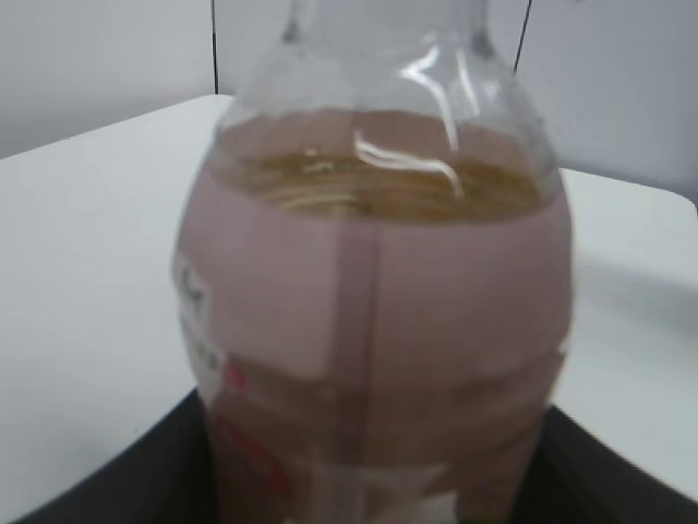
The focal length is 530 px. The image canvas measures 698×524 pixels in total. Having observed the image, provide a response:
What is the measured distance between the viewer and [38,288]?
0.920 feet

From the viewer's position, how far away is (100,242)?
32.3 cm

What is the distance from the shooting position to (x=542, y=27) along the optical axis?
1.518 ft

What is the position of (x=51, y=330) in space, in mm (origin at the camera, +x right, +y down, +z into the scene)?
(-142, 39, 256)

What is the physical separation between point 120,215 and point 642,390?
316 mm

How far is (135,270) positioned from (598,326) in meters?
0.256

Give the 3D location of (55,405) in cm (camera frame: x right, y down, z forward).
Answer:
(-12.1, 6.4, 22.0)

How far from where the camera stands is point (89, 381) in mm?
232

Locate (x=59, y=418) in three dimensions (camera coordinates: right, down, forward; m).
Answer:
(-0.116, 0.068, 0.215)

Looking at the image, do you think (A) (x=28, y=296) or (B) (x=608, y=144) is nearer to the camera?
(A) (x=28, y=296)

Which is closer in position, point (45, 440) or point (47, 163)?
point (45, 440)

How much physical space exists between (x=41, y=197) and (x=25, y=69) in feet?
0.503

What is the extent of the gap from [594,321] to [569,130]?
0.250 m

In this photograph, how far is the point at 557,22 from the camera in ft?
1.495

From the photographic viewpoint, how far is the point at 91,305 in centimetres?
27.4

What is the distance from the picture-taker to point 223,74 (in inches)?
23.89

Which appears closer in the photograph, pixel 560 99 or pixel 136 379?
pixel 136 379

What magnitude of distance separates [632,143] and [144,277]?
0.406m

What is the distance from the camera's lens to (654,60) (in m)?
0.432

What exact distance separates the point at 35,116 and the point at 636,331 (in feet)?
1.586

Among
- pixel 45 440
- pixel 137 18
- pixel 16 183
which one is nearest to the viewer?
pixel 45 440

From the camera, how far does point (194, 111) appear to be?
53.8cm

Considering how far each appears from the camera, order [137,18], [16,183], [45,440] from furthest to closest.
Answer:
[137,18], [16,183], [45,440]
